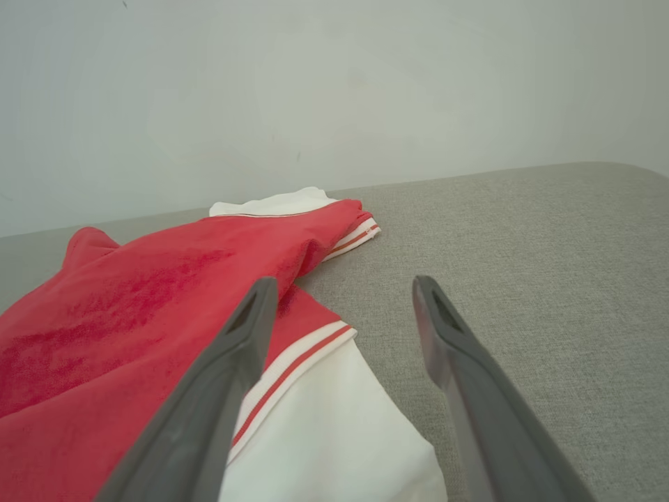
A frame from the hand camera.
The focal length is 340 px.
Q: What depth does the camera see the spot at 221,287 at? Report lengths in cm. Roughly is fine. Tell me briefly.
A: Looks like 27 cm.
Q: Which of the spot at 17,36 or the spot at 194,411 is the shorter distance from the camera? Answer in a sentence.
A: The spot at 194,411 is the nearer one.
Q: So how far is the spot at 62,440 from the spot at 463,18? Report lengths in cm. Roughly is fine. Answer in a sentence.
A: That's roughly 56 cm.
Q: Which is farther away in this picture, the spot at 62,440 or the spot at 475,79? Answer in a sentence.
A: The spot at 475,79 is deeper.
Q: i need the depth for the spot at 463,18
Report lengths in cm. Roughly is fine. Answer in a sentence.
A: It's roughly 42 cm from the lens.
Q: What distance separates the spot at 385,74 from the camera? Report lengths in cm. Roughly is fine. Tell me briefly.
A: 46 cm from the camera.
